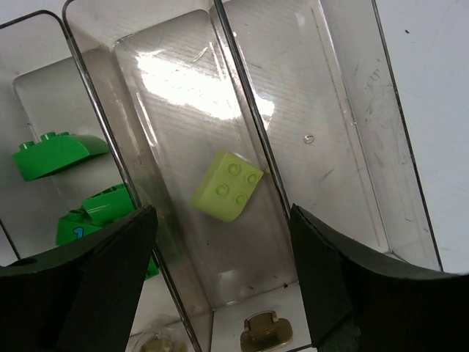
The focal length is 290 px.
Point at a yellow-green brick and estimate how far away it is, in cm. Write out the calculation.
Position in the image: (230, 180)
Edge pixels: (211, 215), (242, 159)
Size in pixels = sqrt((242 - 211)**2 + (215 - 159)**2) = 64 px
Physical size ~ 4.6 cm
Depth = focal length * physical size / size in pixels = 290 * 4.6 / 64 = 20.8 cm
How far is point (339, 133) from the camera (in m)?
0.22
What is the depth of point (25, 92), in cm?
20.8
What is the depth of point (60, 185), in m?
0.22
